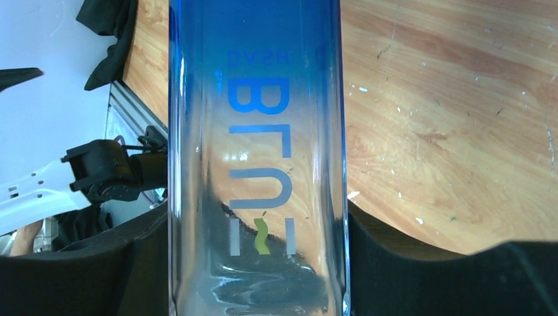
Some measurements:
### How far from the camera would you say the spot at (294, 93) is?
Approximately 3.6 inches.

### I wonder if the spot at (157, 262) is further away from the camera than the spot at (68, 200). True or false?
false

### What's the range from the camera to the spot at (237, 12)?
3.6 inches.

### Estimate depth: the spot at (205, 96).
The depth is 3.6 inches.

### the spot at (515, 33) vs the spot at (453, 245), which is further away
The spot at (453, 245) is further.

